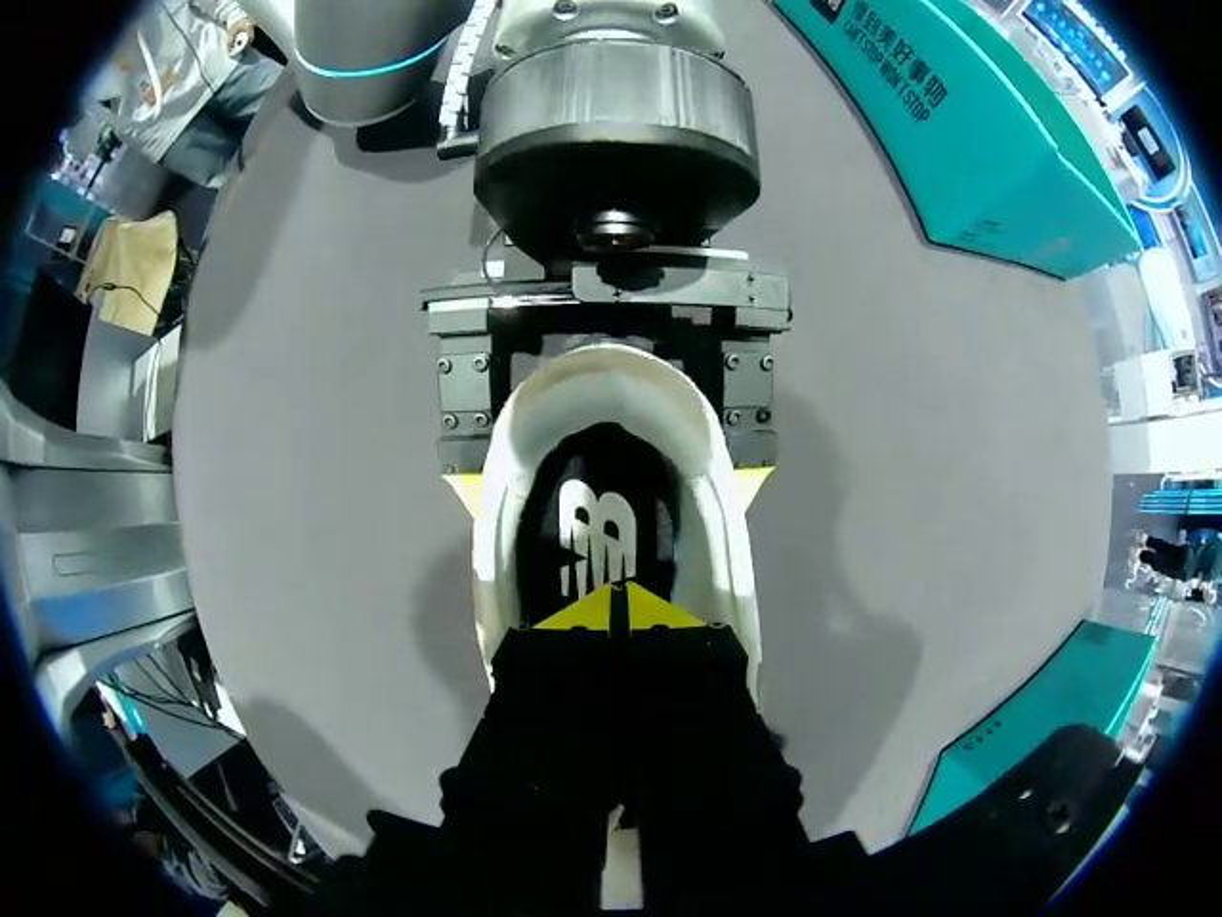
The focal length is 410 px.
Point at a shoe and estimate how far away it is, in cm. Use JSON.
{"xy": [608, 469], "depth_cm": 14.5}
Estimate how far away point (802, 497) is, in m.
0.190
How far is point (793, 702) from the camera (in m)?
0.182
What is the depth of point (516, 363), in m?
0.190
